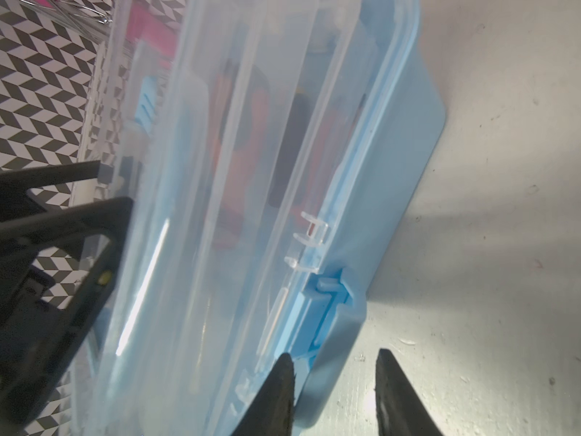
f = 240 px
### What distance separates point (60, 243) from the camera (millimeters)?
Roughly 96 mm.

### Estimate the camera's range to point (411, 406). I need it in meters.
Somewhere near 0.061 m.

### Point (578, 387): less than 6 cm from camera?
no

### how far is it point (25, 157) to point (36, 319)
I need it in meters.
Roughly 0.660 m in a straight line.

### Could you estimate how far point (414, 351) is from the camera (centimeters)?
It's about 13.1 cm away.

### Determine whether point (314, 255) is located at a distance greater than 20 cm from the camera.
no

